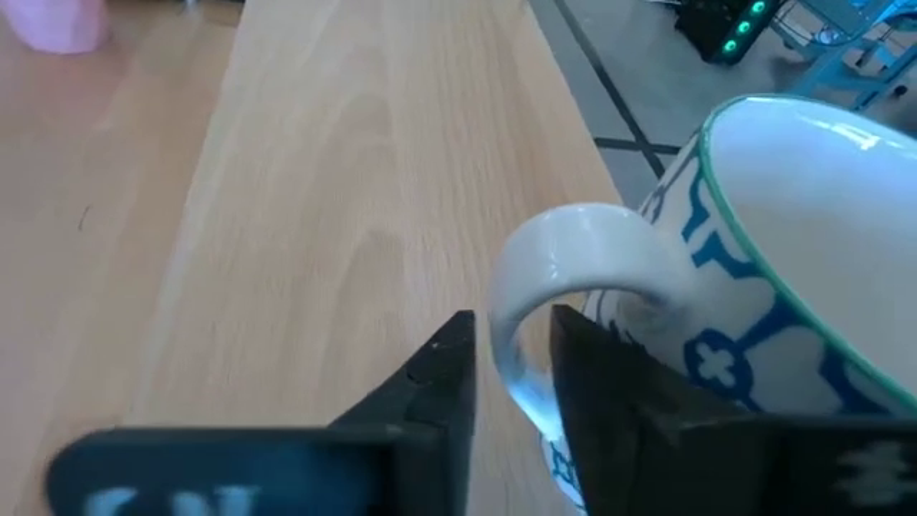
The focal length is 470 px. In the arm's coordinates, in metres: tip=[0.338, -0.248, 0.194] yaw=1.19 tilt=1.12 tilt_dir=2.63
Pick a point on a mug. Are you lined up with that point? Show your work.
Mug: at (750, 278)
Spot straight below the gripper: (503, 338)
Error right in the image ~ 0.019 m
Error up in the image ~ -0.018 m (as if seen from straight overhead; perspective puts the point's pixel above the landing spot)
Image right, in the arm's axes = (cos(yaw), sin(yaw)) = (cos(1.19), sin(1.19)) = (0.372, 0.928)
Image up, in the arm's axes = (-sin(yaw), cos(yaw)) = (-0.928, 0.372)
Move = error right * image right + error up * image up = 0.019 * (0.372, 0.928) + (-0.018) * (-0.928, 0.372) = (0.024, 0.011) m
New position = tip + move = (0.338, -0.248) + (0.024, 0.011) = (0.362, -0.237) m
Length of the move = sqrt(0.024**2 + 0.011**2) = 0.026 m
Lined up (within 0.02 m)? 0.026 >= 0.02, so no
